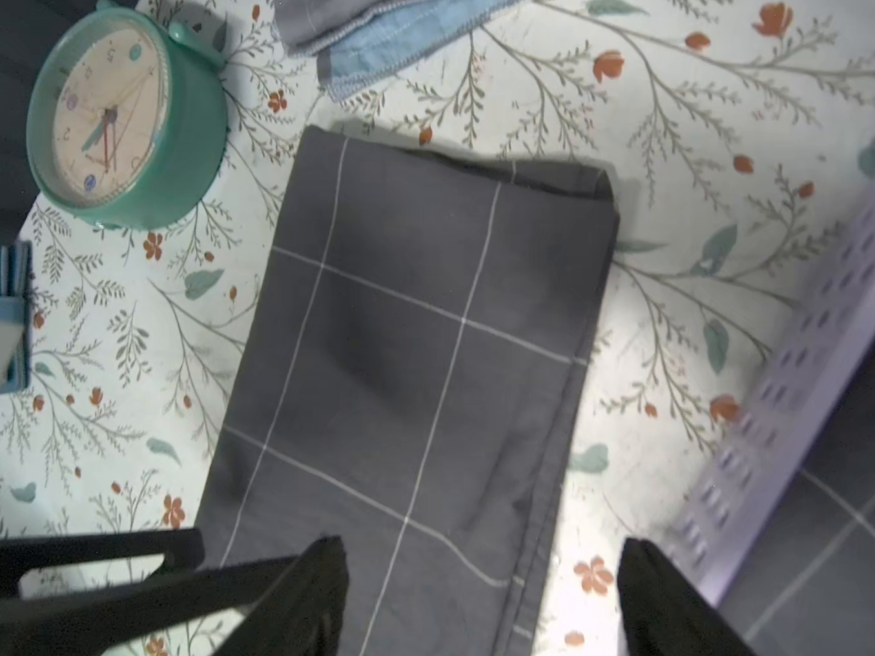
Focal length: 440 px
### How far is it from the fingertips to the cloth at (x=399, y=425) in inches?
5.6

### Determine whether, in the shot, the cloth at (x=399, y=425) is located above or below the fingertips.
above

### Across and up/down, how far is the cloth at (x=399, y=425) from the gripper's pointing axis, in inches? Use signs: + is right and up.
(-1.9, -2.5)

